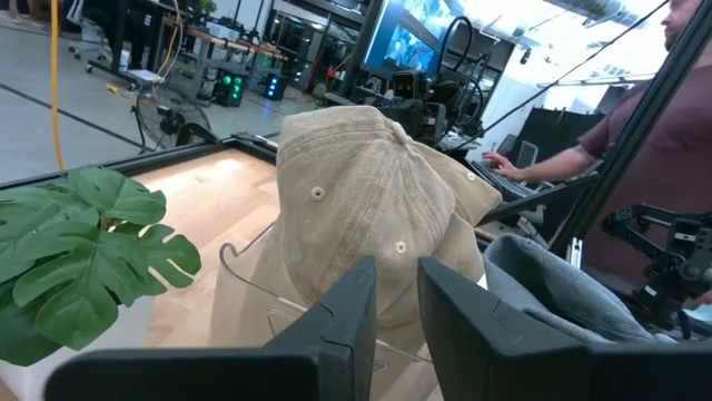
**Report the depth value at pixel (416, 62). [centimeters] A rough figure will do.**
147 centimeters

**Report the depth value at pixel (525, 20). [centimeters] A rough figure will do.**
491 centimeters

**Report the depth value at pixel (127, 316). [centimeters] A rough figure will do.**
20 centimeters

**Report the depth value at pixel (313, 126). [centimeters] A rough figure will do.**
24 centimeters

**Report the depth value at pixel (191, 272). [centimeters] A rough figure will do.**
21 centimeters

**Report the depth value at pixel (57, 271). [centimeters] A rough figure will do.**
15 centimeters

